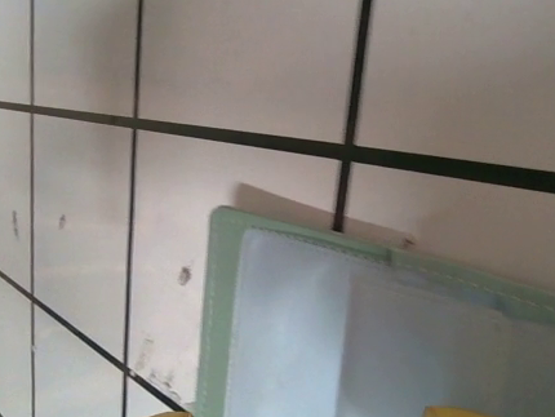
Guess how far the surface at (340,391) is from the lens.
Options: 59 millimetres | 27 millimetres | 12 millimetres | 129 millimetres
129 millimetres
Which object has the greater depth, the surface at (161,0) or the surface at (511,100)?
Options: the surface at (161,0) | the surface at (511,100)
the surface at (161,0)
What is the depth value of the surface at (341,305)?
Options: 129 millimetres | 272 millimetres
129 millimetres
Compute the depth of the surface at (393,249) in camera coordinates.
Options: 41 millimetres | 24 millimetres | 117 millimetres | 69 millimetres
117 millimetres
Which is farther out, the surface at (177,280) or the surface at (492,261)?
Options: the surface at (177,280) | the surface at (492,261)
the surface at (177,280)
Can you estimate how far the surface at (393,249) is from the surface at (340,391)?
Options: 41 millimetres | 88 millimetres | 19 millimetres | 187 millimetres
41 millimetres
